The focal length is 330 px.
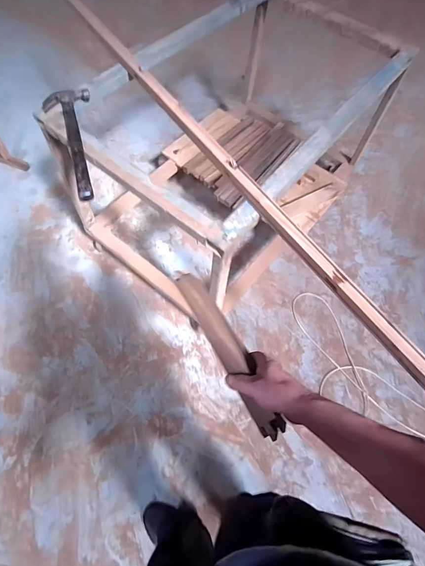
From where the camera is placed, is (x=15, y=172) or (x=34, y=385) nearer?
(x=34, y=385)

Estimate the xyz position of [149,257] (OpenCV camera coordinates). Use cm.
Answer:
(-29.9, -12.0, 156.5)

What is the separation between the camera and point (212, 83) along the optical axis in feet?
6.63

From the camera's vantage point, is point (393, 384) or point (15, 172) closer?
point (393, 384)

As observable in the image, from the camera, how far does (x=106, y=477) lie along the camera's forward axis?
1166 millimetres

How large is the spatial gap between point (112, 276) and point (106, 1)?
2000 millimetres

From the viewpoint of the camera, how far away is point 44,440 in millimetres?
1203

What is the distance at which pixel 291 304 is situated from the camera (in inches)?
59.15

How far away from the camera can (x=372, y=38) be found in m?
1.19

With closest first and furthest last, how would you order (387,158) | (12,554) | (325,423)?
(325,423)
(12,554)
(387,158)

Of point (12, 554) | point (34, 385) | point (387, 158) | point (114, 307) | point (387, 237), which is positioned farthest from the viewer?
point (387, 158)

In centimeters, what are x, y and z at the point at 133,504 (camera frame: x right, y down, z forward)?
(-26.7, 74.5, 113.7)

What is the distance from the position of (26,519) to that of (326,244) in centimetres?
160.8

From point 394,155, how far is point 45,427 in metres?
2.15

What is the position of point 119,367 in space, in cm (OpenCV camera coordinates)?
(-37.4, 33.8, 134.2)

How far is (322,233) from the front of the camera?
5.470 ft

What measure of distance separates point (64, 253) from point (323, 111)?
5.720 ft

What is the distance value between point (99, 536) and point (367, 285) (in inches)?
56.61

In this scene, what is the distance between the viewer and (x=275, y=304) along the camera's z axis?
4.931ft

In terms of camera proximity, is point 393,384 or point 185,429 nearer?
point 185,429

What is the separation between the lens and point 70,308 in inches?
56.61

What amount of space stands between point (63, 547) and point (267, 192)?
4.106 ft

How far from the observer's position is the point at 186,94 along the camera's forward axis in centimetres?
207.7
